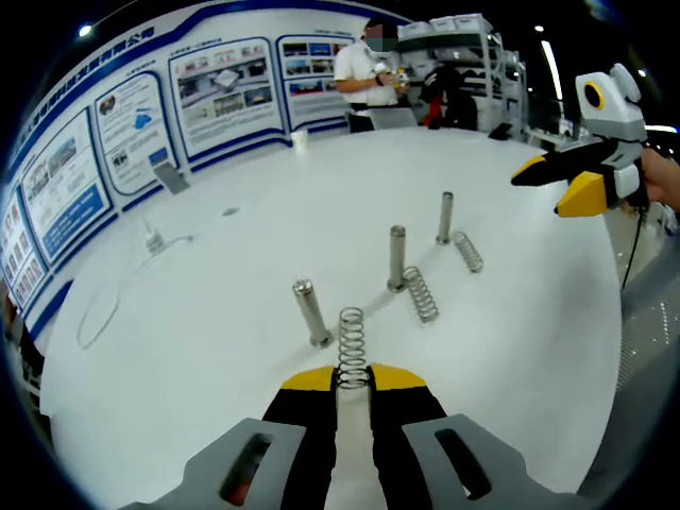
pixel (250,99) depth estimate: 152.6 centimeters.
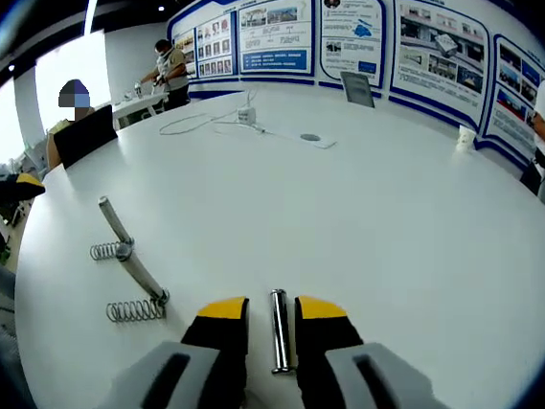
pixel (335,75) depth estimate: 170.8 centimeters.
